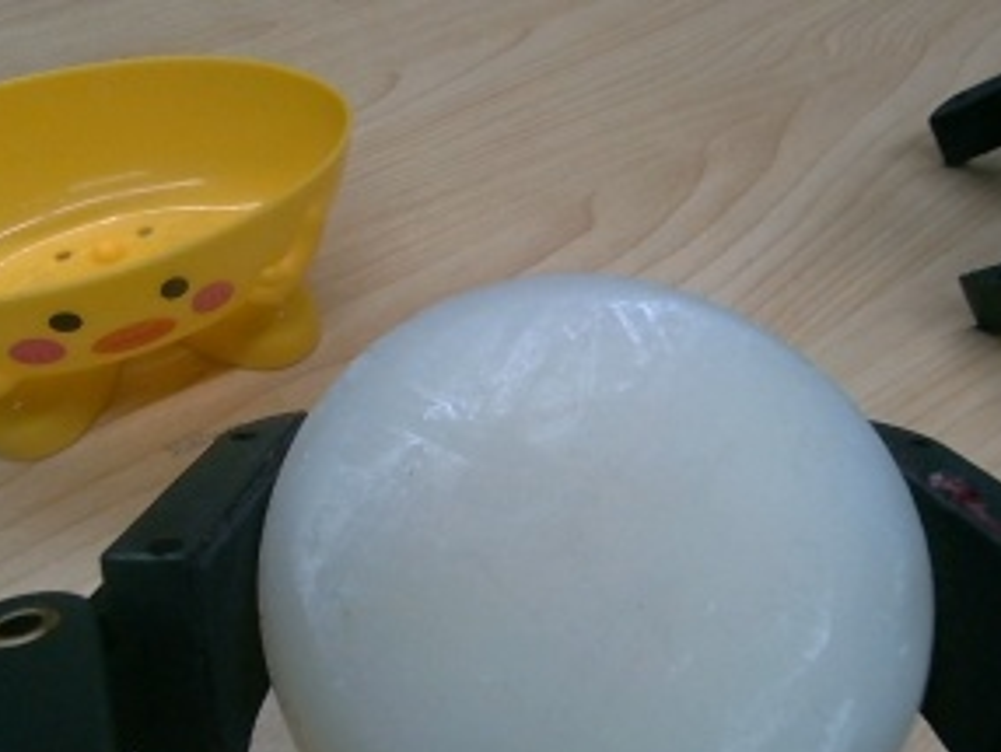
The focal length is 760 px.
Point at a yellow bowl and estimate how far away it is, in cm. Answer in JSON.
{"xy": [85, 225], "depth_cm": 19.1}
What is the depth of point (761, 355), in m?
0.08
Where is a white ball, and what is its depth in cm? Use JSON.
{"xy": [593, 561], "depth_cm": 6.6}
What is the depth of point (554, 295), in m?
0.08
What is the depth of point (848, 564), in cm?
6.7
